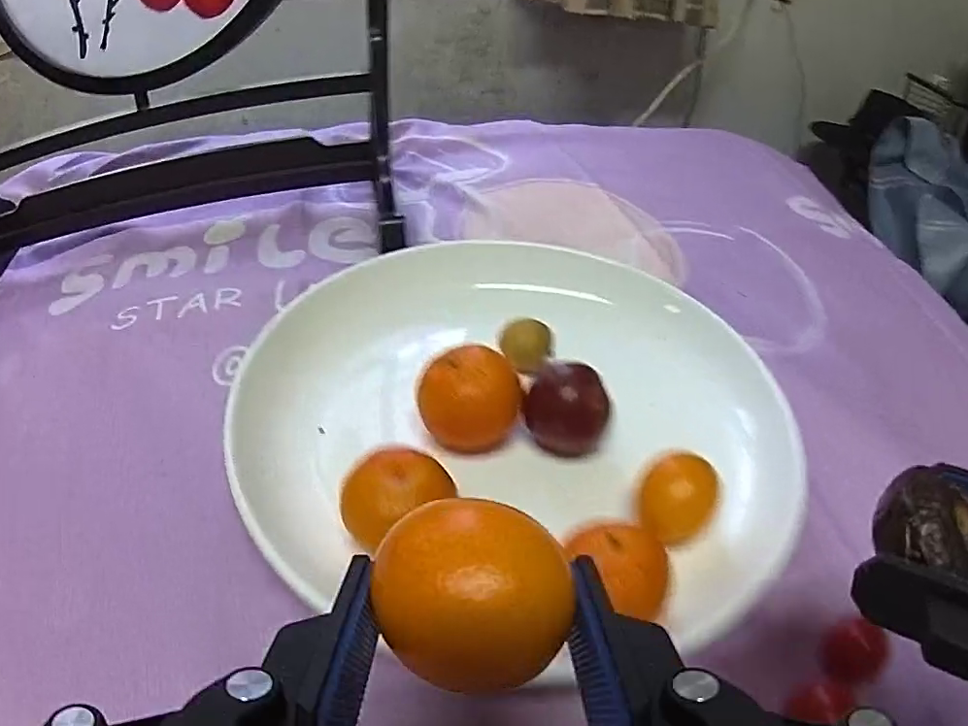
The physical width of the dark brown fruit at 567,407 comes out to 3.7 cm.
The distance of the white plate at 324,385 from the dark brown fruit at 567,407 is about 11.8 cm.
